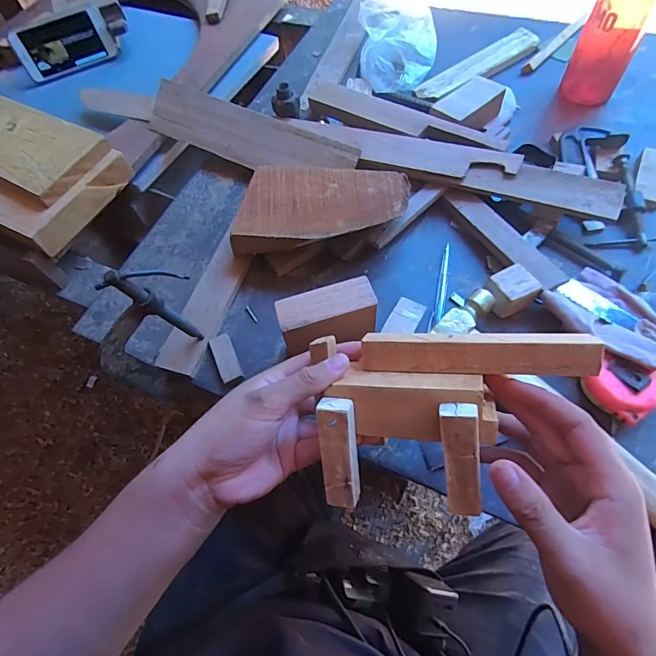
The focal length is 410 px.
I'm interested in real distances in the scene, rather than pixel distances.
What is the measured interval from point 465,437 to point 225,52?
76.7 centimetres

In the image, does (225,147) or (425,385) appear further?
(225,147)

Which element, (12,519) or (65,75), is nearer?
(65,75)

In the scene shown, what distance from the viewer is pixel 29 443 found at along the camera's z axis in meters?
1.050

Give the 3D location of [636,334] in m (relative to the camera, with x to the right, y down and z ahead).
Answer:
(0.298, 0.006, 0.393)

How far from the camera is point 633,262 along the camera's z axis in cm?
45.7

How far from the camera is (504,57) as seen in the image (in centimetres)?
62.2

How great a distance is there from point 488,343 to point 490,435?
2.28 inches

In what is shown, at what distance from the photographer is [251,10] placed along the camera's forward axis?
0.788 meters

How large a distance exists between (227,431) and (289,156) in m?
0.408

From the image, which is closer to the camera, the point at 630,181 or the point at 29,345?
the point at 630,181

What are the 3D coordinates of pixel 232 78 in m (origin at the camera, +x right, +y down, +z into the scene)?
(-0.159, -0.416, 0.679)

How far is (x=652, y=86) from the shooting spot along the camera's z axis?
23.00 inches

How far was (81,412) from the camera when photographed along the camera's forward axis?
1.084 metres

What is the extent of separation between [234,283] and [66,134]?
280mm

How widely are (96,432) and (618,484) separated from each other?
117.5cm

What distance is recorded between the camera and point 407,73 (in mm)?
613

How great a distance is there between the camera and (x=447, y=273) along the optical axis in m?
0.473

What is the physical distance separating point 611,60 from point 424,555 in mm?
1000

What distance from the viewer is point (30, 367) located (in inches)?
42.92

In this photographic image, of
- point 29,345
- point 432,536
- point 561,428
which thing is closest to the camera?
point 561,428

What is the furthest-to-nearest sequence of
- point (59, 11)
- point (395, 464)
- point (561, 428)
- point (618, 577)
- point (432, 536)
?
point (432, 536) > point (59, 11) > point (395, 464) > point (561, 428) > point (618, 577)

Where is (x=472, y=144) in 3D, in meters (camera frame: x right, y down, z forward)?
(0.177, -0.225, 0.501)
